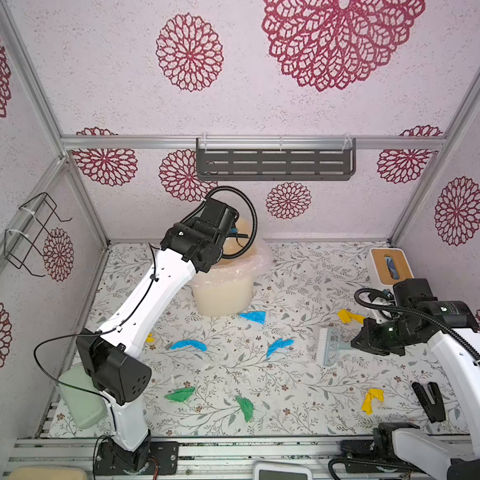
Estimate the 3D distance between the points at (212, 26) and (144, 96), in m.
0.25
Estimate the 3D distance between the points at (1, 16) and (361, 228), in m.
1.25
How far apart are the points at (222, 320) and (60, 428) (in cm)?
52.8
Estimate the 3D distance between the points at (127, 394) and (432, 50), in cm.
105.6
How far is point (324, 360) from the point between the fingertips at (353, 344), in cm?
11.0
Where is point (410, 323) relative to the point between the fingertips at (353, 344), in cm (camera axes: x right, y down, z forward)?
2.5, -8.8, -20.3
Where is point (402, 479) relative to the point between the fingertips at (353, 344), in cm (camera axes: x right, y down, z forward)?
10.5, 31.5, -3.0
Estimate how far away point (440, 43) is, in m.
0.77
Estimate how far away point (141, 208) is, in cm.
115.6
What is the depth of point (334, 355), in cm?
93.6
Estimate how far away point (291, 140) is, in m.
0.94
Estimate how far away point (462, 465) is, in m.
0.43
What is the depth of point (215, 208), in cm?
58.7
